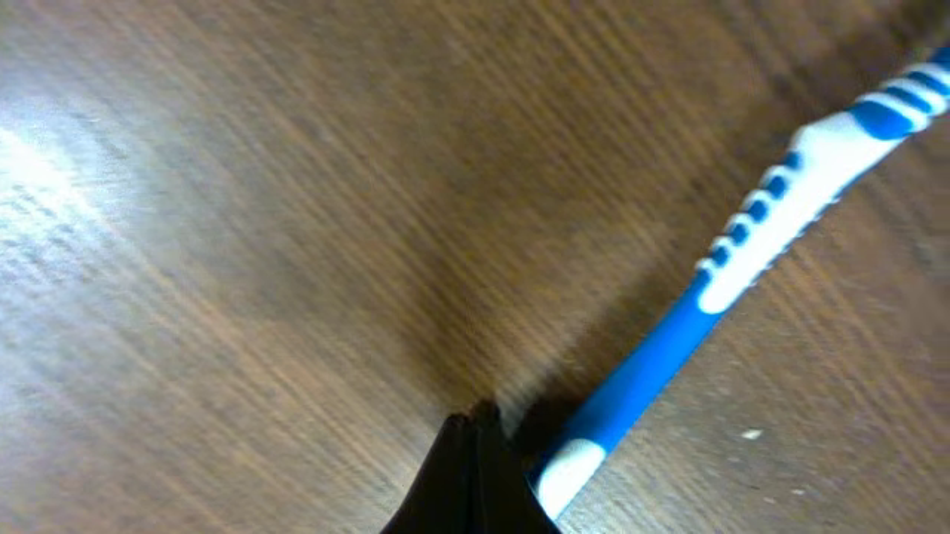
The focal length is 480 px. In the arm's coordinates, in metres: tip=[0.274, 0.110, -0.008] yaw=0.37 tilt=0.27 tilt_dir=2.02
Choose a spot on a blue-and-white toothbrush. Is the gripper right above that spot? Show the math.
Blue-and-white toothbrush: at (842, 143)
Spot straight below the gripper: (472, 426)
Error right in the image ≈ 0.059 m
Error up in the image ≈ 0.058 m
Image right, in the arm's axes = (cos(yaw), sin(yaw)) = (cos(0.37), sin(0.37)) = (0.932, 0.362)
Image up, in the arm's axes = (-sin(yaw), cos(yaw)) = (-0.362, 0.932)
Move = error right × image right + error up × image up = 0.059 × (0.932, 0.362) + 0.058 × (-0.362, 0.932) = (0.034, 0.075) m
Goal = tip + move = (0.274, 0.110) + (0.034, 0.075) = (0.308, 0.185) m
Length of the move = √(0.034² + 0.075²) = 0.082 m
Lined up (within 0.02 m)? 0.082 ≥ 0.02, so no
